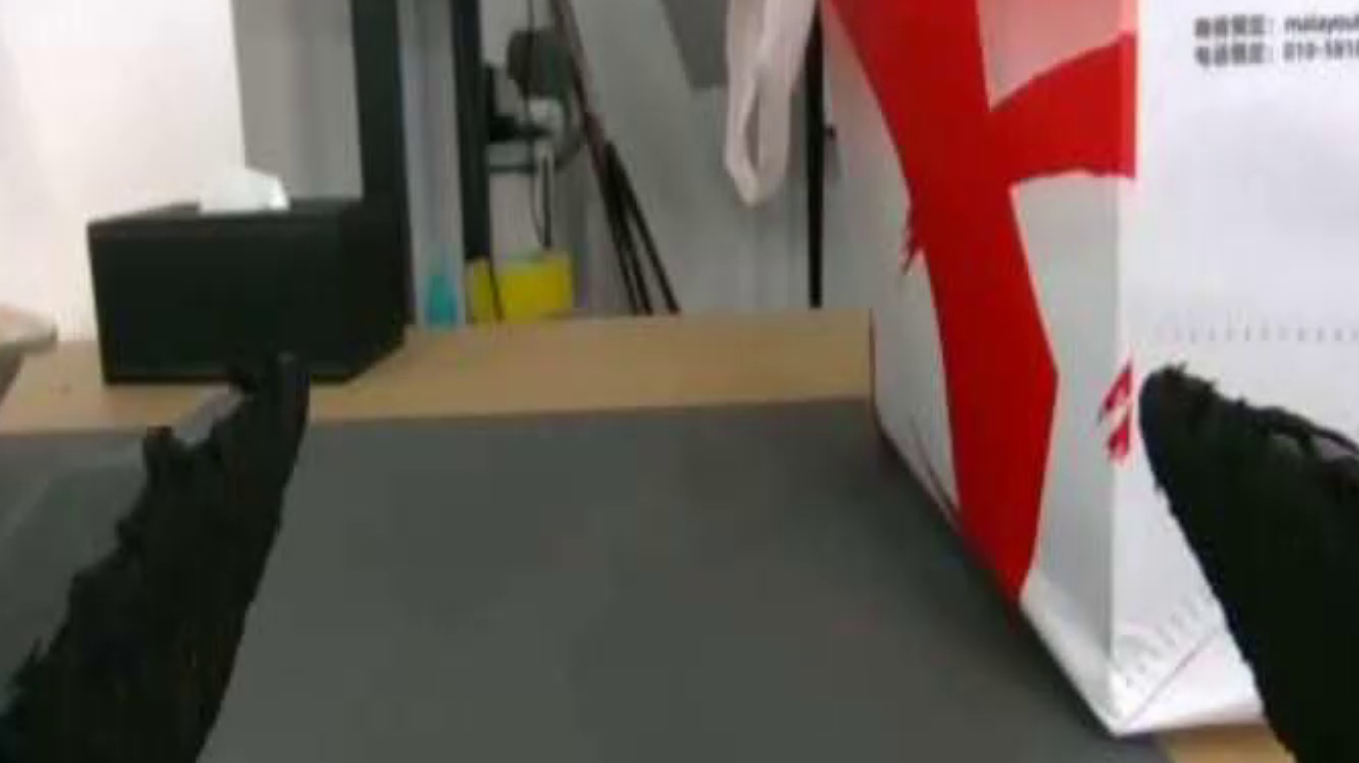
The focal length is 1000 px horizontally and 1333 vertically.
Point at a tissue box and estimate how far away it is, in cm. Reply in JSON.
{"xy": [205, 294], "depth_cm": 71.7}
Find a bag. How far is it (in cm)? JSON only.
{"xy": [1178, 90], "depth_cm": 28.2}
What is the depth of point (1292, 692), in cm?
9.6
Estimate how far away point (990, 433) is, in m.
0.337
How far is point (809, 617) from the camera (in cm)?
38.6
